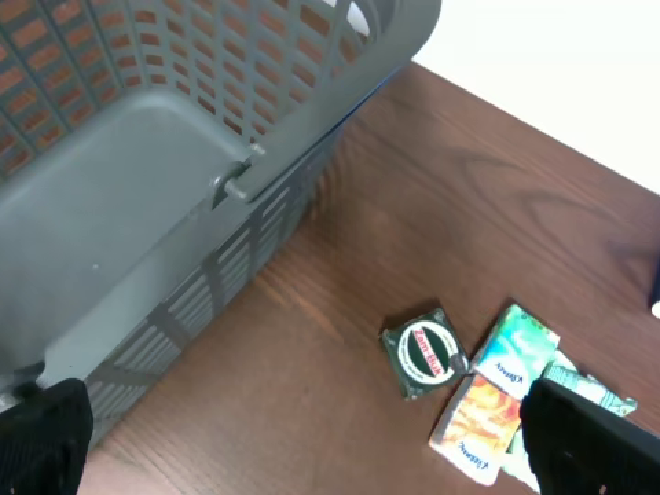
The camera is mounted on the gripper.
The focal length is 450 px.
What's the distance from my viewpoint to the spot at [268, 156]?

162 mm

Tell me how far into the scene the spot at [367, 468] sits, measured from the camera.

384 mm

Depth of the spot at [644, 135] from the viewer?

492 mm

